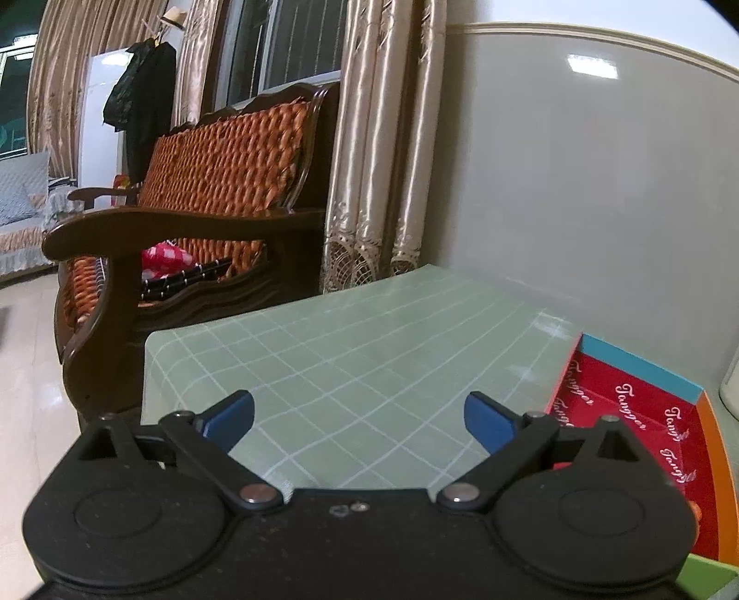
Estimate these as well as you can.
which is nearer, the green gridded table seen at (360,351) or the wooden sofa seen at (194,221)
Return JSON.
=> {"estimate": "green gridded table"}
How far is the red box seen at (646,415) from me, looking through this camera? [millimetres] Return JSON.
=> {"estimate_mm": 250}
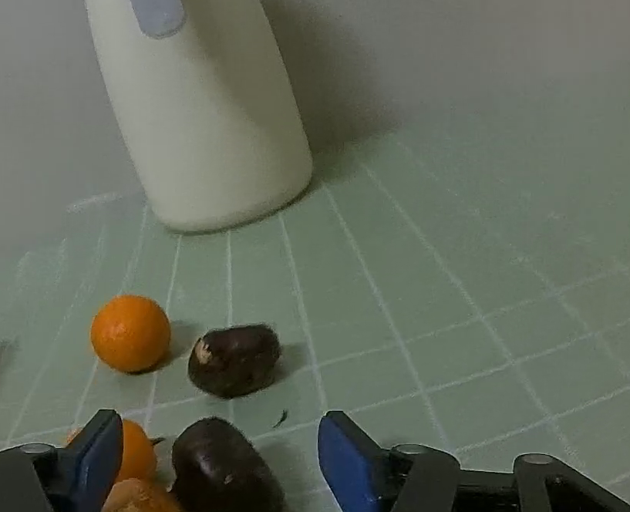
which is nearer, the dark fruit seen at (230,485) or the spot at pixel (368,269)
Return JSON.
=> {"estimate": "dark fruit seen at (230,485)"}
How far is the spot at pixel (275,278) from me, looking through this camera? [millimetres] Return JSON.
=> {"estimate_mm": 315}
